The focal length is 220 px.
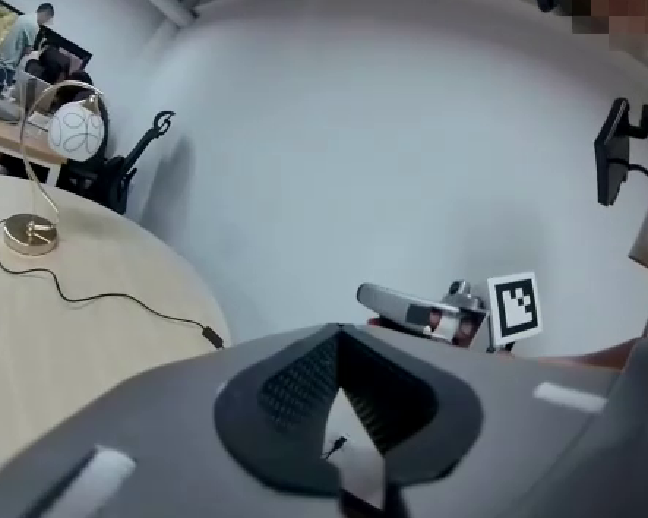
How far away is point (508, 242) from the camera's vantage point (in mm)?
641

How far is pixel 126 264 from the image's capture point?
0.513 meters

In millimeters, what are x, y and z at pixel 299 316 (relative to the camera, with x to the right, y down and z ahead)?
(-103, 242, 923)

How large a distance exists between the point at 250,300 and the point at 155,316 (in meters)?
0.563

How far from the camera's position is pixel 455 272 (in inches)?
27.88

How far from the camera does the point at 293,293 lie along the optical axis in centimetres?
93.3

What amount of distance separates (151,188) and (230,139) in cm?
85.2

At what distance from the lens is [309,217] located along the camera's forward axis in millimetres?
912

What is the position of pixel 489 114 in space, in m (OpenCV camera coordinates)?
(0.675, -0.555, 0.637)

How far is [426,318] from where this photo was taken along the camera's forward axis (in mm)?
208

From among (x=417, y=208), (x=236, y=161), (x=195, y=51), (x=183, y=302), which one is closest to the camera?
(x=183, y=302)

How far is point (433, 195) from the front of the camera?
0.734 metres

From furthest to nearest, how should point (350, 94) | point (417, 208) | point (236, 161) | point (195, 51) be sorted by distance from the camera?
point (195, 51) → point (236, 161) → point (350, 94) → point (417, 208)

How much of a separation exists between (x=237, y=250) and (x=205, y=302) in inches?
18.22

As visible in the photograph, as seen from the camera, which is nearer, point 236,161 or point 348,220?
point 348,220

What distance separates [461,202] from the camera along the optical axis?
2.291 feet

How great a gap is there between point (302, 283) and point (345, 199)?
0.386m

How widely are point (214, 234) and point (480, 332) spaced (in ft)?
3.923

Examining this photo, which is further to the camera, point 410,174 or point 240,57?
point 240,57

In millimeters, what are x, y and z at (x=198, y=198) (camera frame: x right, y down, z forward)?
(-749, -337, 1174)

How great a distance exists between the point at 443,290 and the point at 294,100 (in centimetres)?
112.5

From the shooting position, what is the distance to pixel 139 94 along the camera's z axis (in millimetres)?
1725

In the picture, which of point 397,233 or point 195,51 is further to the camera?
point 195,51
